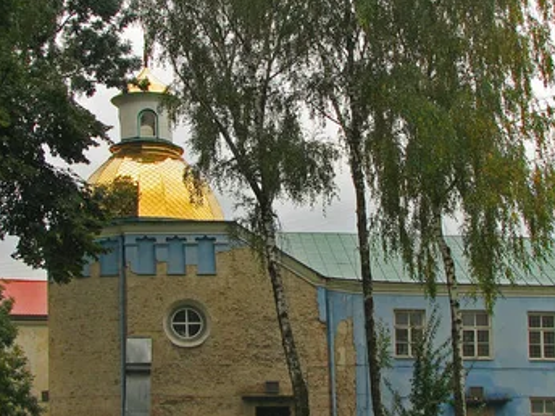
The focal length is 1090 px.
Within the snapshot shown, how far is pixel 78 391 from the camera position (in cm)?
3030

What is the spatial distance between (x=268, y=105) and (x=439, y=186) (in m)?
4.10

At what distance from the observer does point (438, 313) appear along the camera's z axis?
109 feet

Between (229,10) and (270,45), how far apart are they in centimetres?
114

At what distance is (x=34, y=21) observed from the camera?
74.4ft

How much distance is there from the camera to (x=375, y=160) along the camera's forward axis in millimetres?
21942

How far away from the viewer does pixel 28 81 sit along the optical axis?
66.9 ft

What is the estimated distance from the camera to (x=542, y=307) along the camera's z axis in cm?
3383

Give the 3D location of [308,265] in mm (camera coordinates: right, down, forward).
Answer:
(1010, 1833, 34783)

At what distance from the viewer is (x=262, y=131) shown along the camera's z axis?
22.5 metres

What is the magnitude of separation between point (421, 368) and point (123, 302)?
9169mm

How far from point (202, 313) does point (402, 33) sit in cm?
1168

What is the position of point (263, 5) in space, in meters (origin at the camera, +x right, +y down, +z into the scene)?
(-0.28, -4.13, 22.17)

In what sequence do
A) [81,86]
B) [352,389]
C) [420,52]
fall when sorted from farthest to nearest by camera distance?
[352,389], [81,86], [420,52]

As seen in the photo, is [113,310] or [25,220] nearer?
[25,220]

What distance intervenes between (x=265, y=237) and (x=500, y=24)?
6599mm

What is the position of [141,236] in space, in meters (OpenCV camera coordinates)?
(-3.79, 0.78, 30.45)

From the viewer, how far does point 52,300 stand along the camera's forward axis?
102 feet

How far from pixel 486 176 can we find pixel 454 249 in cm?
1658

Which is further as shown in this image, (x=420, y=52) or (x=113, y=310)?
(x=113, y=310)

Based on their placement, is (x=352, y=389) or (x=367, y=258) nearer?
(x=367, y=258)

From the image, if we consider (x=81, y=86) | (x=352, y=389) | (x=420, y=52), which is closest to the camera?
(x=420, y=52)

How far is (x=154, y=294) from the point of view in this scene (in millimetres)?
30329
